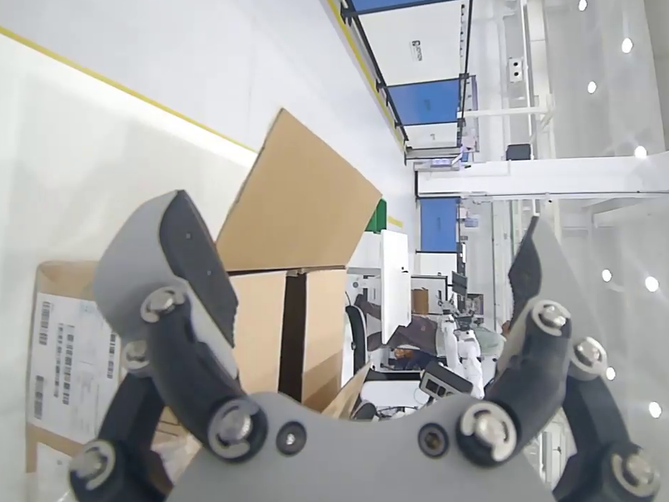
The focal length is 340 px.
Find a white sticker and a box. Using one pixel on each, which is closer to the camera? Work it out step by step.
White sticker: at (74, 353), depth ≈ 21.6 cm
Box: at (300, 213), depth ≈ 30.8 cm
Comparison: 21.6 < 30.8
Closer to the camera: white sticker
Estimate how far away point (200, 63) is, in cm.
132.0
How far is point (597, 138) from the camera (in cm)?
576.9
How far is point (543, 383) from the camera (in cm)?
6.6
